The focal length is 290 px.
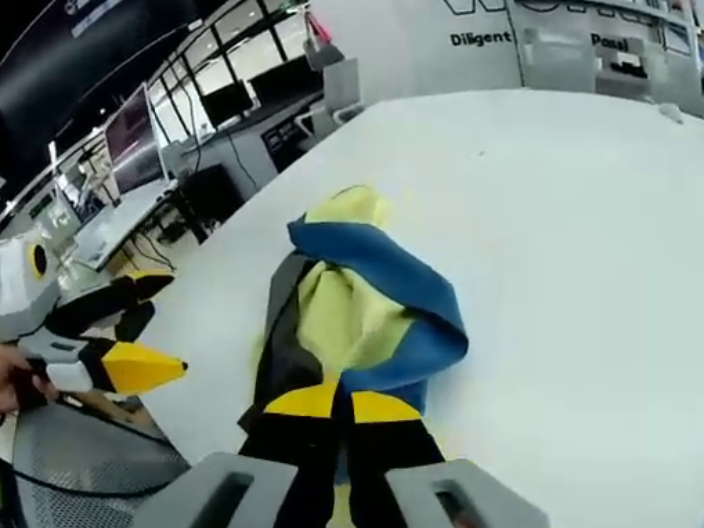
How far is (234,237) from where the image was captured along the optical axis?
51.7 cm

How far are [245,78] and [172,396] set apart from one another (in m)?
4.467

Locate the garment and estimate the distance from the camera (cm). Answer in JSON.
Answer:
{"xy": [356, 302], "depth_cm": 25.9}

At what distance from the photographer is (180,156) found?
2.409 meters

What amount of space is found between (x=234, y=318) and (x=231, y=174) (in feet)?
7.560

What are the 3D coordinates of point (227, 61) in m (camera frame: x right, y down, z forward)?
(-1.845, -3.049, 3.314)

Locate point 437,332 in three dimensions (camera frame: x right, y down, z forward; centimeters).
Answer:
(6.9, 5.5, 22.3)

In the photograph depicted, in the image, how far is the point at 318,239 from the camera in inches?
13.23

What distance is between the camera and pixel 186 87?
3.849 m

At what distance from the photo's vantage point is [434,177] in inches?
17.66

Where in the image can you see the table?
(598,225)

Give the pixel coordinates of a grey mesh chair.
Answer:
(86, 460)

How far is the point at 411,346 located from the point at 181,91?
5785 mm

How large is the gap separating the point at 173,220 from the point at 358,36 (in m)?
2.882

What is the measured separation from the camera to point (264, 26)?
9.097 ft

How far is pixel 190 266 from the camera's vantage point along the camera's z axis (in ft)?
1.619

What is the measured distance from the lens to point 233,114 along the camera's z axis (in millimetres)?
2468

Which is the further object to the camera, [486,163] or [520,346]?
[486,163]

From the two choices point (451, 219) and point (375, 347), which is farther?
point (451, 219)

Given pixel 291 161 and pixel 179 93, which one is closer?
pixel 291 161
